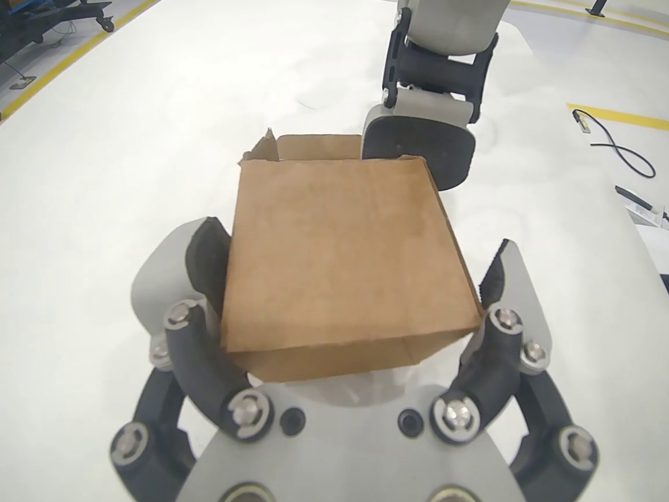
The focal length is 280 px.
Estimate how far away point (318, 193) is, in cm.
10.7
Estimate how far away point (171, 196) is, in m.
0.20
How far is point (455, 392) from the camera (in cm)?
6.0
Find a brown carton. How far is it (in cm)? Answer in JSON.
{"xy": [341, 257], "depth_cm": 9.0}
